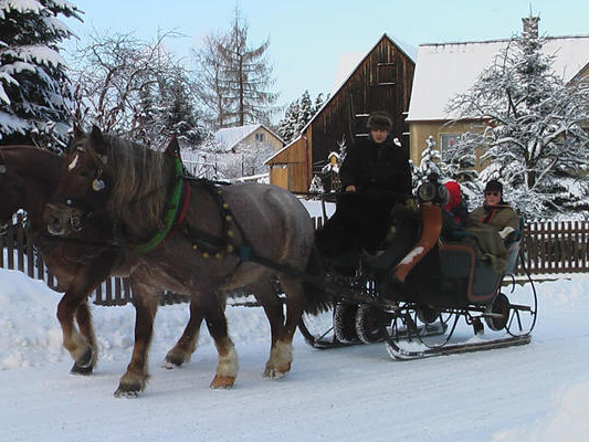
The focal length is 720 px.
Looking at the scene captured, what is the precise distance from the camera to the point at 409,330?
7452 millimetres

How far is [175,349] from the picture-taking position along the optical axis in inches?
265

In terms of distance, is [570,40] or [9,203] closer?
[9,203]

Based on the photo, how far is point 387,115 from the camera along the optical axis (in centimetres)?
735

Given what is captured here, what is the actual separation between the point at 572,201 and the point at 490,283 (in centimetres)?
1613

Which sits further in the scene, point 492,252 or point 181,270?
point 492,252

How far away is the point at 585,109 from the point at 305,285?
692 inches

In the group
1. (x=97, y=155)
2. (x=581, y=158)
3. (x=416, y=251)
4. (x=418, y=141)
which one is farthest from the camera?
(x=418, y=141)

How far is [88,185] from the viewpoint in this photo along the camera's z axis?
528cm

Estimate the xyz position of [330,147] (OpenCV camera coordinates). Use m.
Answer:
(1.73, -3.48, 34.00)

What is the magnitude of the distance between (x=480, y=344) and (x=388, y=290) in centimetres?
119

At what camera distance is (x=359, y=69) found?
3385 centimetres

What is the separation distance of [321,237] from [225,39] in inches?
1421

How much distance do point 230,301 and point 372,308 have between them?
4.92 metres

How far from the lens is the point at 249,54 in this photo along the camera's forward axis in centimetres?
4299

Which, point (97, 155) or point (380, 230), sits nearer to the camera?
point (97, 155)

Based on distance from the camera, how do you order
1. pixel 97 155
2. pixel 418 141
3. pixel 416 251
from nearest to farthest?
1. pixel 97 155
2. pixel 416 251
3. pixel 418 141

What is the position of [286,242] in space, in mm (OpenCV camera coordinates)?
(-71, 198, 6594)

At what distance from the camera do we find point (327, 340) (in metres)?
8.06

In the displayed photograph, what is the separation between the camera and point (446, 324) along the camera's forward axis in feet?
30.1

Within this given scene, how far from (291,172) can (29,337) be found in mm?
28504

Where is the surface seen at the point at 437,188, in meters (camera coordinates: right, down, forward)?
(1.42, -0.33, 7.18)

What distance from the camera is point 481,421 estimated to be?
4632mm
